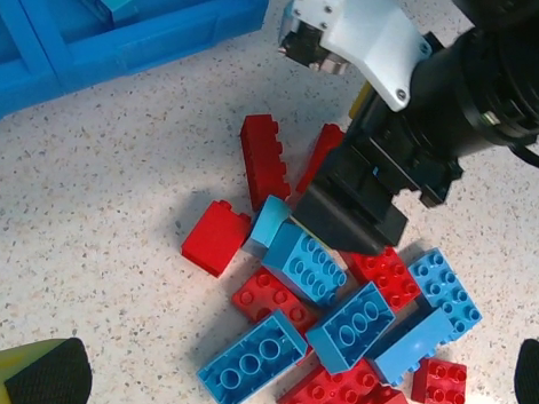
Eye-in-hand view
[request] To bring the small red lego @ x=440, y=381 and the gripper together by moving only the small red lego @ x=440, y=381, which way should it go in the camera view: left or right?
[reply] Left.
[request] To measure how far the small red lego @ x=440, y=381 is from the gripper, holding the tape's zero end at the gripper, which way would the tape run as seen from the camera, left or right?
[reply] Right.
